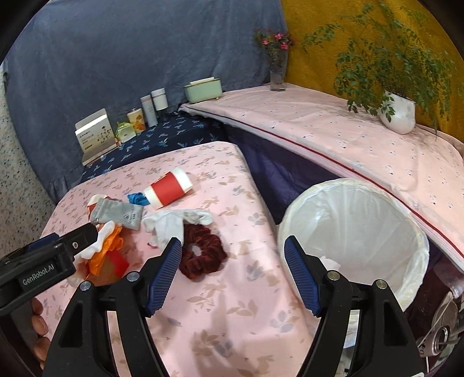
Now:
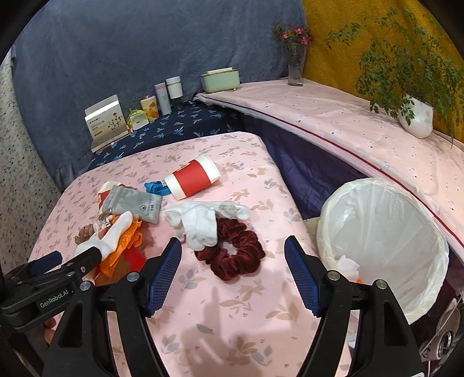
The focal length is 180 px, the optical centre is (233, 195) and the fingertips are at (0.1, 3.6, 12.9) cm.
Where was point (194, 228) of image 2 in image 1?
[164, 233]
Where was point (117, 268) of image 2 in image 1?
[103, 268]
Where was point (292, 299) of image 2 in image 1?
[251, 297]
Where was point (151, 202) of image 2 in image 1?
[133, 211]
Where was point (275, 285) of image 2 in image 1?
[236, 284]
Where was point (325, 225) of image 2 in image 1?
[286, 227]
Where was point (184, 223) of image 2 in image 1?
[156, 229]
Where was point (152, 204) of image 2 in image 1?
[134, 213]
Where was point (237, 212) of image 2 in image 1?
[200, 218]
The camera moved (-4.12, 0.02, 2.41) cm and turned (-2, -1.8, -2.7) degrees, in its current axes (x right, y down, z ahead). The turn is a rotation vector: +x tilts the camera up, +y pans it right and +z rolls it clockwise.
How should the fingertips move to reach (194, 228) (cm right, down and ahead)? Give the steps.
Same point in image 1: (164, 233)
Lens distortion: too large to triangulate
Depth ≈ 20.2 cm
Right of the camera ≈ -4.5 cm
Down from the camera ≈ 3.8 cm
From the fingertips = (right, down, depth) - fingertips = (-4.5, 3.8, 20.2) - (0.1, 3.6, 12.9) = (-4.6, 0.2, 7.3) cm
Between the fingers? no
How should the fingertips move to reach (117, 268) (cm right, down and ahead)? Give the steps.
Same point in image 1: (103, 268)
Lens distortion: too large to triangulate
Depth ≈ 16.7 cm
Right of the camera ≈ -13.6 cm
Down from the camera ≈ 8.6 cm
From the fingertips = (right, down, depth) - fingertips = (-13.6, 8.6, 16.7) - (0.1, 3.6, 12.9) = (-13.7, 5.0, 3.8) cm
Between the fingers? no
